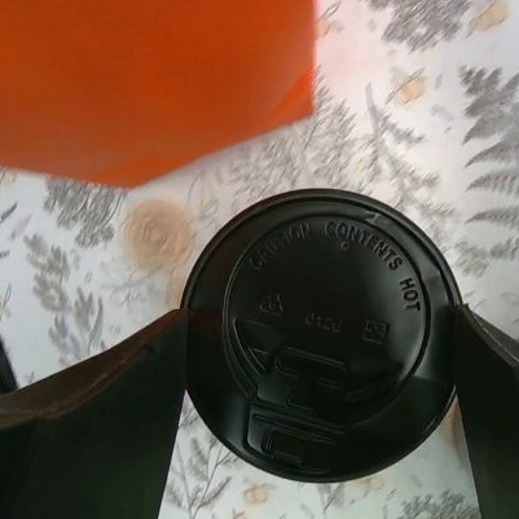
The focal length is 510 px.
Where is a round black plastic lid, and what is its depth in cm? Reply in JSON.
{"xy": [320, 297], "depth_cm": 14.8}
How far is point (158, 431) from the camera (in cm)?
11.5
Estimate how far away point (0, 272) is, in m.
0.291
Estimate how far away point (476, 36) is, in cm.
27.5
